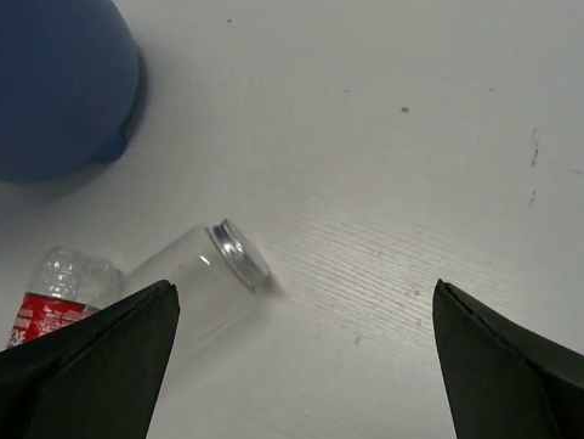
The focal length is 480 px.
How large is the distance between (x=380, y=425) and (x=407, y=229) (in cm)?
14.7

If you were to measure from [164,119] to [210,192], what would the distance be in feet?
0.316

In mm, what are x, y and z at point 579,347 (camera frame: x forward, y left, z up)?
(308, -197, -87)

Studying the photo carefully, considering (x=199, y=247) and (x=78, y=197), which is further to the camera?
(x=78, y=197)

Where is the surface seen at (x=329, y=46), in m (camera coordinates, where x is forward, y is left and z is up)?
(0.446, -0.035, 0.160)

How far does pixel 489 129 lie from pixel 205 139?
0.249 m

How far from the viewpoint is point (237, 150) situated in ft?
1.425

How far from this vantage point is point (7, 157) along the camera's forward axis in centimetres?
40.3

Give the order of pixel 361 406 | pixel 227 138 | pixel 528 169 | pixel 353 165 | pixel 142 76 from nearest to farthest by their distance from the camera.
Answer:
pixel 361 406 < pixel 528 169 < pixel 353 165 < pixel 227 138 < pixel 142 76

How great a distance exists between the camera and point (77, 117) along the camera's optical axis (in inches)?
15.97

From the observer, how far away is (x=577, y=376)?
0.073 metres

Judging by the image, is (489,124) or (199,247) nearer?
(199,247)

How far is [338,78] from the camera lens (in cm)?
43.2

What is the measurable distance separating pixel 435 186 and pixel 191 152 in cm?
22.1

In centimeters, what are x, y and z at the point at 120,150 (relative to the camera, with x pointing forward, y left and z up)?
(46.3, 16.1, 6.5)

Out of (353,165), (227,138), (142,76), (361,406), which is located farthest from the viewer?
(142,76)

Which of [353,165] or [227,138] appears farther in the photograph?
[227,138]

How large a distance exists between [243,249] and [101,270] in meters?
0.135

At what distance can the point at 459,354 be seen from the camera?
116 mm

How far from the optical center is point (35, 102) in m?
0.370

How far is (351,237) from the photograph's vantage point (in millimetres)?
379

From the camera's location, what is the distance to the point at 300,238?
390 millimetres
